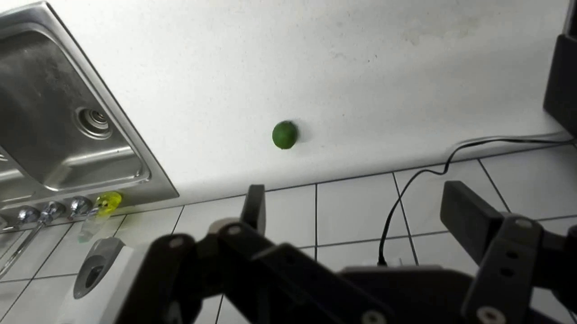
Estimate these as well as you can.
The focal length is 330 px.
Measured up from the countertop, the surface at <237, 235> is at 23.2 inches.
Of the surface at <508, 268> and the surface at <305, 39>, the surface at <508, 268> is higher.
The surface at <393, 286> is 24.0 inches above the countertop.
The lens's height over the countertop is 25.9 inches.
